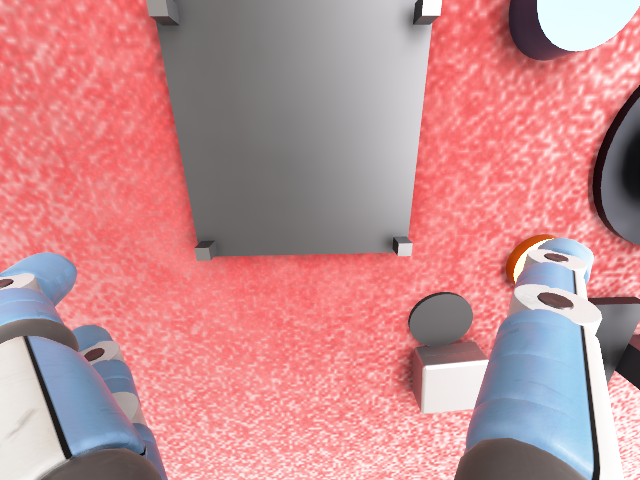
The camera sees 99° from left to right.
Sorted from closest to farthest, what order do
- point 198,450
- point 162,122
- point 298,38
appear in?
point 298,38, point 162,122, point 198,450

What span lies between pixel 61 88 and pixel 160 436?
501 mm

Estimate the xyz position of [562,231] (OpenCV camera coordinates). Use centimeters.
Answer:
(29.6, -1.0, 33.7)

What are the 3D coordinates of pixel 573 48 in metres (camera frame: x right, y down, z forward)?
(0.217, -0.164, 0.237)

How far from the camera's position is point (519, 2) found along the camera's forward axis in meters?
0.24

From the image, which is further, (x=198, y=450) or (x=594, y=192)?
(x=198, y=450)

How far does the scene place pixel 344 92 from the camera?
26.2 centimetres

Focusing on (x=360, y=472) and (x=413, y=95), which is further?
(x=360, y=472)

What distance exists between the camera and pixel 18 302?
7.4cm

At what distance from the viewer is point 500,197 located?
319mm

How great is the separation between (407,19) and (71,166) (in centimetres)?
36.3

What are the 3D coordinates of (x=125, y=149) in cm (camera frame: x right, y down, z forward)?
(-20.3, -9.4, 28.8)

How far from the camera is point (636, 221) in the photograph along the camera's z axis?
0.32 meters

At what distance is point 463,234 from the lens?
1.099ft

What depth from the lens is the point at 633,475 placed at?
52.9 centimetres

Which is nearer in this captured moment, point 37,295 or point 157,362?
point 37,295

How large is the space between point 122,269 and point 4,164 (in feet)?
0.51

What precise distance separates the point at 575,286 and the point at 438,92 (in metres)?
0.26

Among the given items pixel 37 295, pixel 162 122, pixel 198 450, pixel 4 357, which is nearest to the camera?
pixel 4 357

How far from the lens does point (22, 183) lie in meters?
0.30

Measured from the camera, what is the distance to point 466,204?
32.1 cm

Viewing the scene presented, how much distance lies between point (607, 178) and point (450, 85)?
0.21m

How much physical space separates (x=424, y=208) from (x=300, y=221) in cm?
14.5
